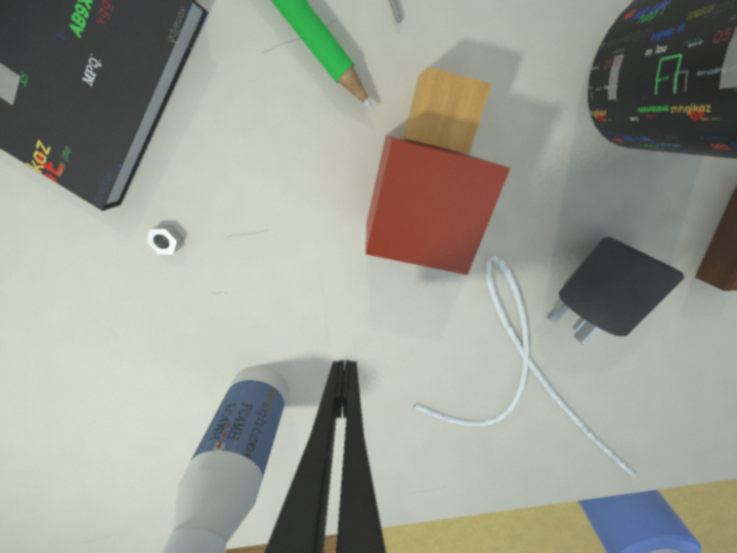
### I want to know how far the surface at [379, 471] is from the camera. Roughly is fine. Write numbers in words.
thirty-one centimetres

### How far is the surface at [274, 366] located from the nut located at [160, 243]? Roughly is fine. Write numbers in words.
twelve centimetres

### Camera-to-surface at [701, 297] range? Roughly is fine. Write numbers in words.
twenty-two centimetres

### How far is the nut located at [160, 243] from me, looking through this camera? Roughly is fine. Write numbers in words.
twenty centimetres

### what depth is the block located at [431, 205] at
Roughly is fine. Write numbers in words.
fourteen centimetres

